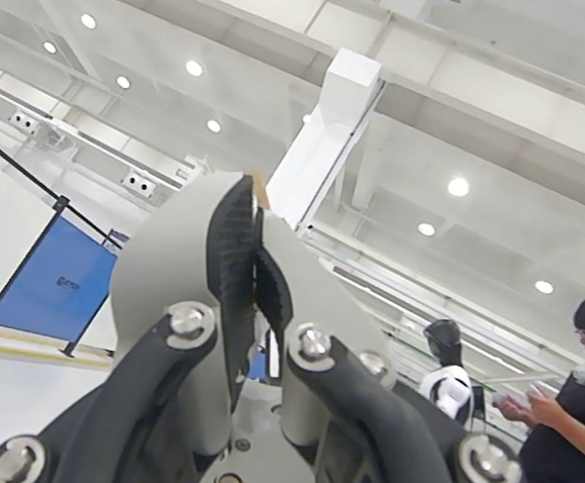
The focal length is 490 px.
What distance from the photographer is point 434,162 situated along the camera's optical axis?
28.128 feet

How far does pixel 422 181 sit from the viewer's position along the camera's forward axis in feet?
29.878

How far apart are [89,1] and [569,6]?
8219 mm

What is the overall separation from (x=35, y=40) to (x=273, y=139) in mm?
5313

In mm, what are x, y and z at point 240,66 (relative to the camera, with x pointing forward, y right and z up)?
(8529, -928, 3155)

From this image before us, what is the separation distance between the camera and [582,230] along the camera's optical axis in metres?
8.278

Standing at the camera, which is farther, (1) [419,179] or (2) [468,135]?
(1) [419,179]

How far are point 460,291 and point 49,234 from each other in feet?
26.501

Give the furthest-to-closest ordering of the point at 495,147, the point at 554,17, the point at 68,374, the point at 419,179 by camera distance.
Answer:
1. the point at 419,179
2. the point at 495,147
3. the point at 554,17
4. the point at 68,374

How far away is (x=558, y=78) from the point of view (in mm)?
7301

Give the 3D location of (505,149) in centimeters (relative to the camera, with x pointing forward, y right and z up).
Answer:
(792.7, 347.8, 151.0)

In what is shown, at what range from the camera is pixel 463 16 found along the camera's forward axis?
25.185 feet

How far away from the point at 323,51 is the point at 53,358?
19.615ft

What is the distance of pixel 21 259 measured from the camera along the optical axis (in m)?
3.294

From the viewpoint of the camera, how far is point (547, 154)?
789.1cm

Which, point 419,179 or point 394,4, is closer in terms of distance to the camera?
point 394,4

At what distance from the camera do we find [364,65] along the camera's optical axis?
683.5 centimetres
